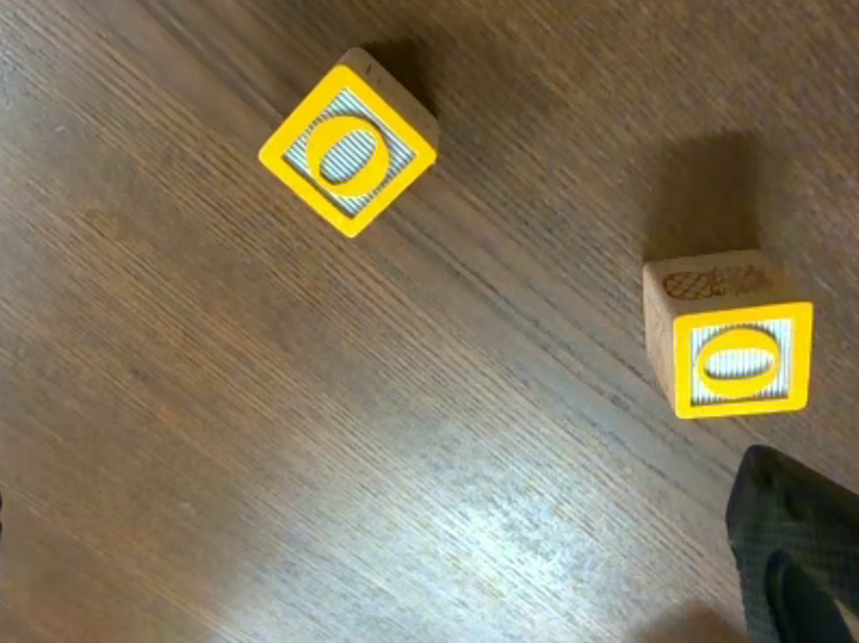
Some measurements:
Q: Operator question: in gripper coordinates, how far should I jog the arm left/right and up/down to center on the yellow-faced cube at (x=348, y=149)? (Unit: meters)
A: right 0.002 m; up 0.024 m
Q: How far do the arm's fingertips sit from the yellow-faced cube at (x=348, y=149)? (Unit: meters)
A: 0.086 m
